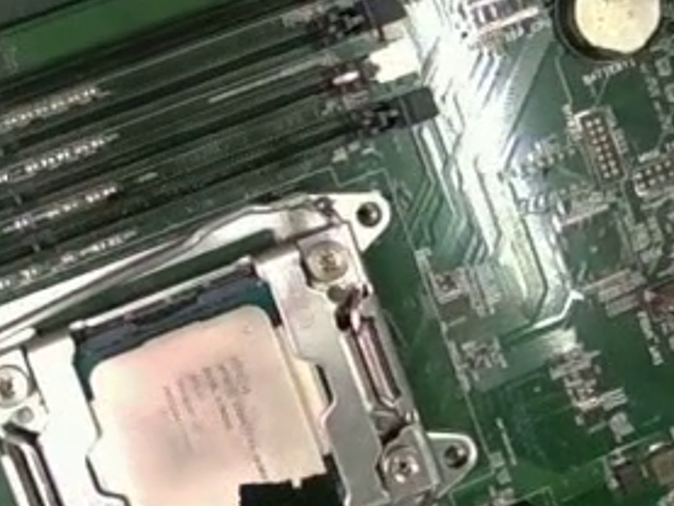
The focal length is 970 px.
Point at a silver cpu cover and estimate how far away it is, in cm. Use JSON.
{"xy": [222, 358], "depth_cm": 19.5}
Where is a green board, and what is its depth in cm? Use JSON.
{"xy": [573, 181], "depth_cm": 21.3}
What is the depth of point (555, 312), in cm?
21.3
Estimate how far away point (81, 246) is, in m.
0.198
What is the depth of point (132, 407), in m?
0.194
